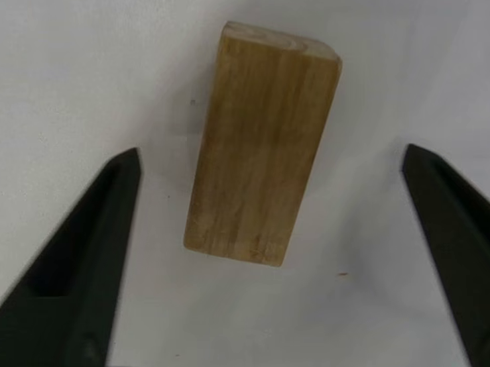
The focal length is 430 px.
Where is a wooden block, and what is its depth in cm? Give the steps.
Pixel: (276, 80)
Opposite edges: (203, 134), (313, 158)
Span in pixels = √((313 - 203)² + (158 - 134)²) = 113 px
Actual span ≈ 2.9 cm
Distance from the camera = focal length · actual span / span in pixels = 430 · 2.9 / 113 = 11.0 cm
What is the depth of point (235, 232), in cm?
12.2
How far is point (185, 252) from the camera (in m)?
0.155
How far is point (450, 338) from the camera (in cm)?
17.2
